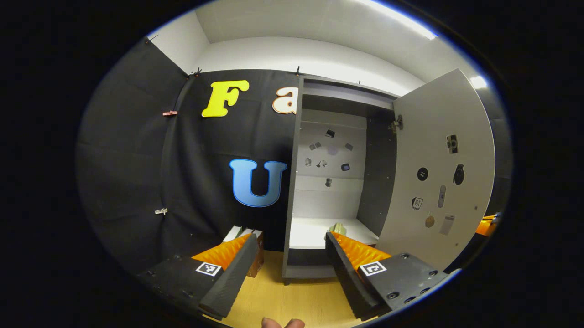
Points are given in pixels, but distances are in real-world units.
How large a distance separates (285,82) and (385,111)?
672mm

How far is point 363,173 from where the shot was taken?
700mm

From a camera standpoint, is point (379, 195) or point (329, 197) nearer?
point (379, 195)

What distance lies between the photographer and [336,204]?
698 millimetres

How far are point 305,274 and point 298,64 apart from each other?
141.2 cm

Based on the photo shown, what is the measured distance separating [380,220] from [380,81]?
3.872 ft

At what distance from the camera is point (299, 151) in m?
0.72

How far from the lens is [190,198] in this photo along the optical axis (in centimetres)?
72.5

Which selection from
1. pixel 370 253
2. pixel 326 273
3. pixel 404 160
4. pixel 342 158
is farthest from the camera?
pixel 342 158

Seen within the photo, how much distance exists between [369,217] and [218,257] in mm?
652

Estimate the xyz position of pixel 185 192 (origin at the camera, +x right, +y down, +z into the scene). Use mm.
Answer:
(-652, 189, 712)

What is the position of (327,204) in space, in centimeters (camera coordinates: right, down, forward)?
(18.5, 22.1, 69.9)

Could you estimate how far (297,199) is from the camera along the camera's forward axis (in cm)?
70.3

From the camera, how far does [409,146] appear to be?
13.54 inches

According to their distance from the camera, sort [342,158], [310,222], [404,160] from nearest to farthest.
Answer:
[404,160] → [310,222] → [342,158]

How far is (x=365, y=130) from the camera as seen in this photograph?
70.2cm

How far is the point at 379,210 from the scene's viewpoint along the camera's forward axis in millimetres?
489

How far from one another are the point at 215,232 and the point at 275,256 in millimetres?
418

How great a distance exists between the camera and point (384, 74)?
32.71 inches

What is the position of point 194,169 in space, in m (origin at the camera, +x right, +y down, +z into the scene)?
(-0.573, 0.022, 0.728)

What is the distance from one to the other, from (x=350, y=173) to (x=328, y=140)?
0.731ft

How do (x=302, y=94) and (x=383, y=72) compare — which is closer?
(x=302, y=94)

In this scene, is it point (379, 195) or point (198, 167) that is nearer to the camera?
point (379, 195)
